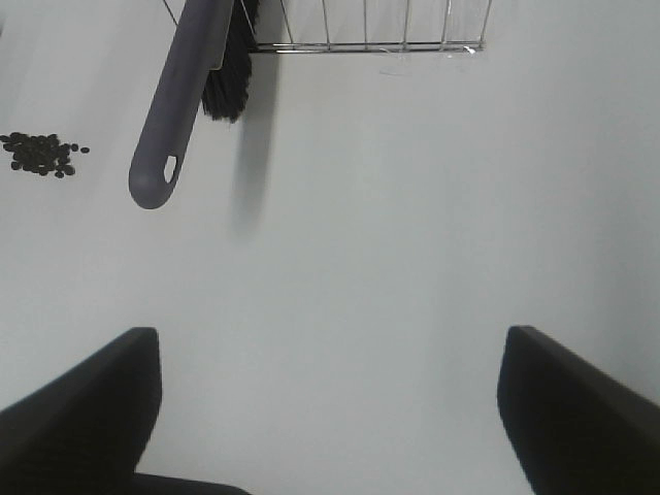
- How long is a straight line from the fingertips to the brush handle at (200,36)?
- The Euclidean distance from the gripper fingertips to the brush handle at (200,36) is 348mm.
